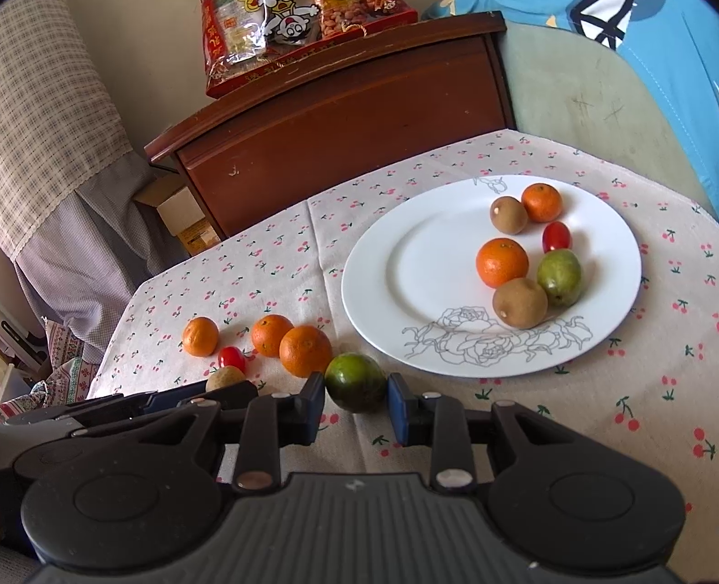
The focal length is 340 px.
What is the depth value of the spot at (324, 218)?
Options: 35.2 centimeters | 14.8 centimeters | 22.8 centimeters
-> 35.2 centimeters
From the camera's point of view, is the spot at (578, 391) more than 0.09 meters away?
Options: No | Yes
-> Yes
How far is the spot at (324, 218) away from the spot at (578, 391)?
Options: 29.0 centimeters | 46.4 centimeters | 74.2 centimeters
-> 29.0 centimeters
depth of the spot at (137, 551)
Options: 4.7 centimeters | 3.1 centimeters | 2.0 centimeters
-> 3.1 centimeters
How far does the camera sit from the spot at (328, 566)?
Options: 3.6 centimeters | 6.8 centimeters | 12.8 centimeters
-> 3.6 centimeters
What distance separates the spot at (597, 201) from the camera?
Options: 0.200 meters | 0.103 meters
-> 0.200 meters
